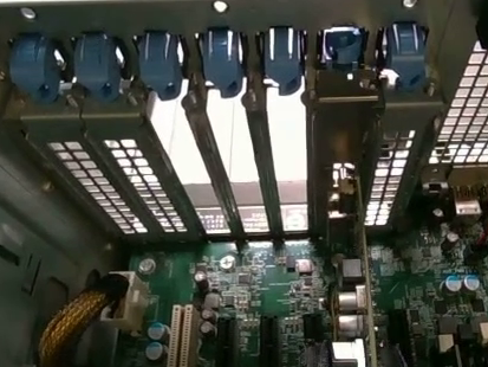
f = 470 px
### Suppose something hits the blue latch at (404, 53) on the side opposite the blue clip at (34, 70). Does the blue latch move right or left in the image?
left

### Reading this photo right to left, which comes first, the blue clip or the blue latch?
the blue latch

